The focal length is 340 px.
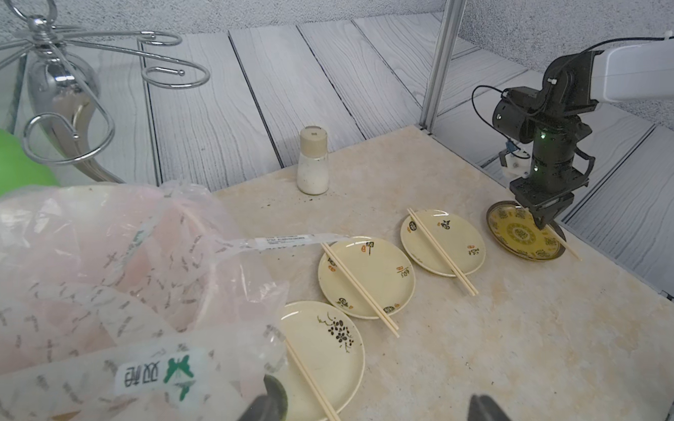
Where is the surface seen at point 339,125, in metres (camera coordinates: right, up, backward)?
(0.010, 0.176, -0.765)

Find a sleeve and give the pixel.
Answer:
(281, 240)

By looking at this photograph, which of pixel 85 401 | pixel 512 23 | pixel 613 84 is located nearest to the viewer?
pixel 85 401

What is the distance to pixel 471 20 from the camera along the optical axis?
762mm

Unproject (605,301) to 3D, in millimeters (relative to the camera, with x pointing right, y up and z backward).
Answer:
(446, -141, -525)

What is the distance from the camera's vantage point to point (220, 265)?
8.77 inches

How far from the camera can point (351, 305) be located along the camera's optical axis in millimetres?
481

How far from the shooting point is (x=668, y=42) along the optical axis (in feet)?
1.03

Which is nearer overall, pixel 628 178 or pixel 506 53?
pixel 628 178

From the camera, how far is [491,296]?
1.694ft

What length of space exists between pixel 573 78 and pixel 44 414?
0.54m

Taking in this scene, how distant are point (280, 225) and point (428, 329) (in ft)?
0.94

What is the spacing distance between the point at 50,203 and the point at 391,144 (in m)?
0.67

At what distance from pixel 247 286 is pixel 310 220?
36.1 centimetres

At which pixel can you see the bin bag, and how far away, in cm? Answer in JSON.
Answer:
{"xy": [49, 261], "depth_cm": 24.8}

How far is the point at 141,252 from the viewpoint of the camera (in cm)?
24.1

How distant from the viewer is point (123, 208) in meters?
0.26

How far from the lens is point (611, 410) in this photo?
40.5 centimetres

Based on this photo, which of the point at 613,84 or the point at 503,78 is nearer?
the point at 613,84
